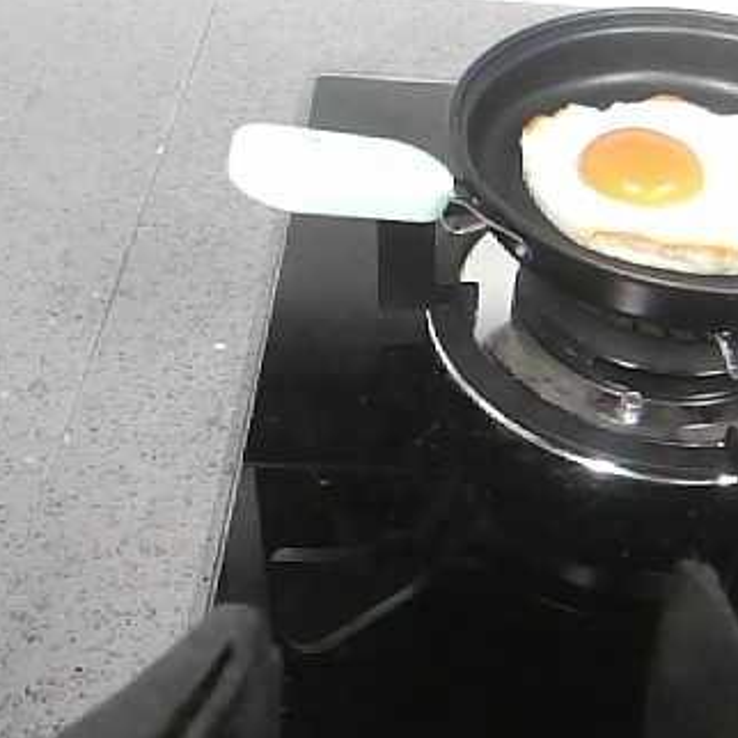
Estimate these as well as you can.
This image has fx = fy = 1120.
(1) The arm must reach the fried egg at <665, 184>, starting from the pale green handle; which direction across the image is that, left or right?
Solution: Right.
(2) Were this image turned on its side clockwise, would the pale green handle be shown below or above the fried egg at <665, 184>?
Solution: Above.
